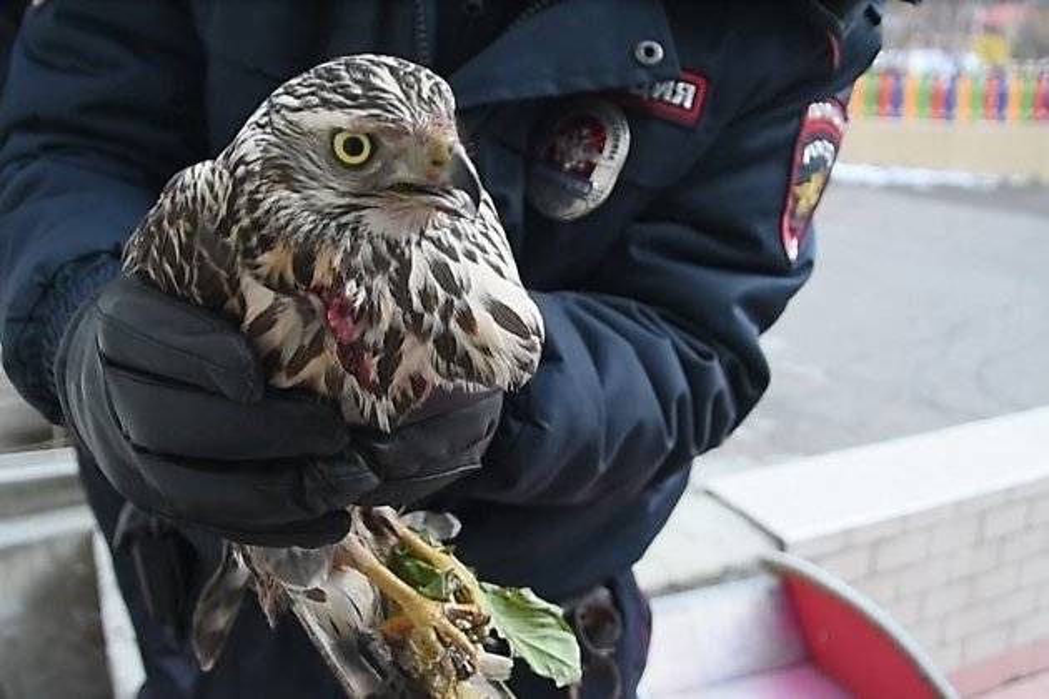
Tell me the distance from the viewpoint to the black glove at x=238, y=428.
1056 millimeters
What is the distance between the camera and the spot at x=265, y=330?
1040 millimeters
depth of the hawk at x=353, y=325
1034 millimeters
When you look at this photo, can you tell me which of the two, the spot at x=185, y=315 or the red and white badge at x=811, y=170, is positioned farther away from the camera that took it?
The red and white badge at x=811, y=170
